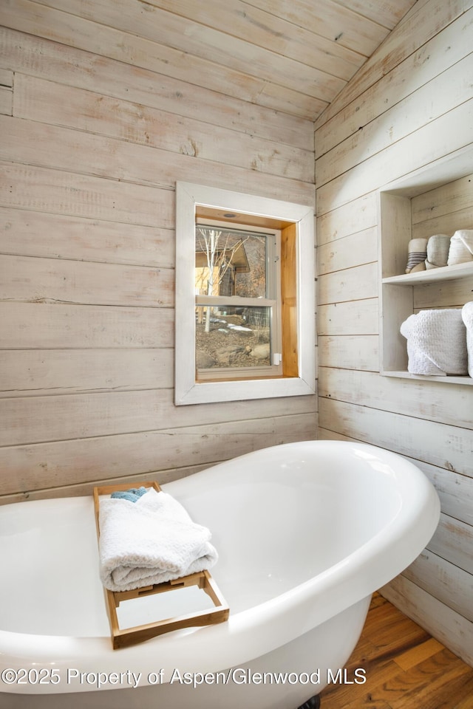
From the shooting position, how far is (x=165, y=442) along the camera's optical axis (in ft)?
5.35

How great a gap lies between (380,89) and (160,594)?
6.97 feet

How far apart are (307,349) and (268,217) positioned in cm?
69

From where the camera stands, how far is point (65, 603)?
1.12 metres

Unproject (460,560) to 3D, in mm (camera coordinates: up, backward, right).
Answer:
(-711, -1308, 770)

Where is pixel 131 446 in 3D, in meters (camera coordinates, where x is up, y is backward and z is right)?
(-0.38, -1.57, -0.44)

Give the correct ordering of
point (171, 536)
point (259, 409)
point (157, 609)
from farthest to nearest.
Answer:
point (259, 409), point (157, 609), point (171, 536)

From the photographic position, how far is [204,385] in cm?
169

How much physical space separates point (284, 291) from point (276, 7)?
1160 millimetres

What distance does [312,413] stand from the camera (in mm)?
1990

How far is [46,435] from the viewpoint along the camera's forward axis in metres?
1.43

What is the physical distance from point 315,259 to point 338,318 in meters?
0.37

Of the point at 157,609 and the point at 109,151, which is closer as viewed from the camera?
the point at 157,609

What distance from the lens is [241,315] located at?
2.00m

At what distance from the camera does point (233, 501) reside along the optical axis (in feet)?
4.66

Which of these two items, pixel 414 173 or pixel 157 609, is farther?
pixel 414 173

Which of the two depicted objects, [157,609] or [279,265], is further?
[279,265]

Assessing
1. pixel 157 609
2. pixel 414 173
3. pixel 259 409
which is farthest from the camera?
pixel 259 409

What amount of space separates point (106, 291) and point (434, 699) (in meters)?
1.75

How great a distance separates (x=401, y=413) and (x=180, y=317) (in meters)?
1.00

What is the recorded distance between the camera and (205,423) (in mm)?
1709

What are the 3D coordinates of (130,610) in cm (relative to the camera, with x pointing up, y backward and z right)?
(-81, -121, -34)

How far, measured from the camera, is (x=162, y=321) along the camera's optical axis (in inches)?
63.9
